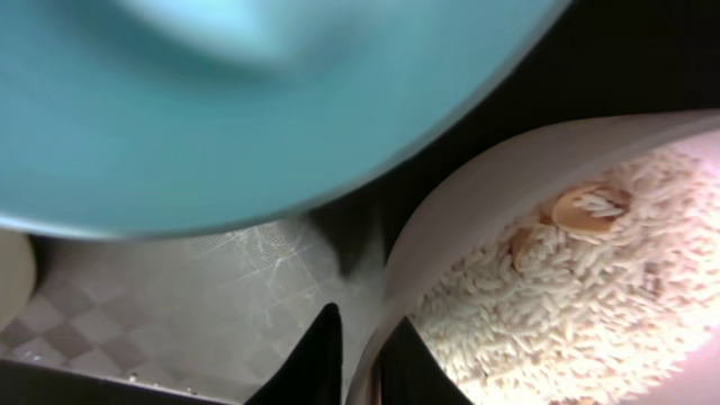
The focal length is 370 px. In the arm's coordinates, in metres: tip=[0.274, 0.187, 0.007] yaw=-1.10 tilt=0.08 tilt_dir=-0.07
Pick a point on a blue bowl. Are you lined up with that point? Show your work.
Blue bowl: pixel (163, 142)
Going straight down, the gripper lands at: (354, 296)
Offset right in the image ≈ -0.035 m
Offset up in the image ≈ 0.053 m
Image right, in the arm's axes = (cos(yaw), sin(yaw)) = (cos(-1.10), sin(-1.10)) = (0.454, -0.891)
Image up, in the arm's axes = (-sin(yaw), cos(yaw)) = (0.891, 0.454)
Move = offset right · image right + offset up · image up = -0.035 · (0.454, -0.891) + 0.053 · (0.891, 0.454) = (0.031, 0.055) m
Target = tip + move = (0.274, 0.187) + (0.031, 0.055) = (0.305, 0.242) m
Distance to move = √(0.031² + 0.055²) = 0.063 m
Lined up (within 0.02 m)? 0.063 ≥ 0.02, so no
